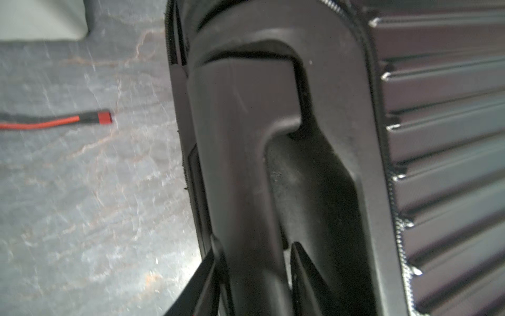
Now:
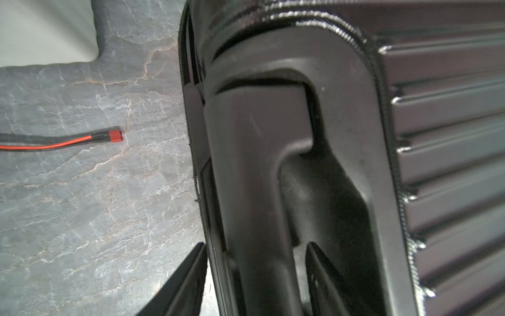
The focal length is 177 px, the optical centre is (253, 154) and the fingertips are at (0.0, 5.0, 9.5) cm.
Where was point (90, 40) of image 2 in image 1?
[79, 16]
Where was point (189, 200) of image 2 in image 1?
[181, 187]
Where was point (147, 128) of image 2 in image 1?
[138, 111]
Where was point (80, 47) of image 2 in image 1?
[68, 23]
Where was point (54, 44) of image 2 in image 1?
[39, 16]
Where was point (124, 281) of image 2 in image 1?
[112, 267]
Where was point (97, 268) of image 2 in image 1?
[84, 253]
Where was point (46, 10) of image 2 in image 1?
out of view
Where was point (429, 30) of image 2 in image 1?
[423, 3]
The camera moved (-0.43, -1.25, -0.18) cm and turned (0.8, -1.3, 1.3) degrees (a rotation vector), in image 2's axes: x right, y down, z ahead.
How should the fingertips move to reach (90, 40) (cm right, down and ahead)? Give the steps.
Match in image 1: (79, 16)
Lens distortion: small, but non-square pixels can throw off triangulation
Depth by eye: about 19.3 cm
Right of the camera: about -17.9 cm
Down from the camera: about -11.7 cm
From the fingertips = (right, down, depth) - fingertips = (-17.9, -11.7, 19.3) - (0.0, 5.0, 9.5) = (-17.9, -16.7, 9.8) cm
Would closing now pinch that exact spot? no
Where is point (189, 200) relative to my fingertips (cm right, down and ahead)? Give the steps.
Match in image 1: (181, 187)
Lens distortion: small
Without the rotation = (181, 187) rotated by (-0.8, 1.3, -1.3) degrees = (186, 191)
Shift in y = 191 - 200 = -9 px, too small to triangulate
Depth by eye: about 24.2 cm
Right of the camera: about -8.8 cm
Down from the camera: about 6.0 cm
From the fingertips = (right, down, depth) - fingertips = (-8.8, 6.0, 24.2) - (0.0, 5.0, 9.5) = (-8.8, 1.0, 14.7) cm
Would closing now pinch that exact spot? no
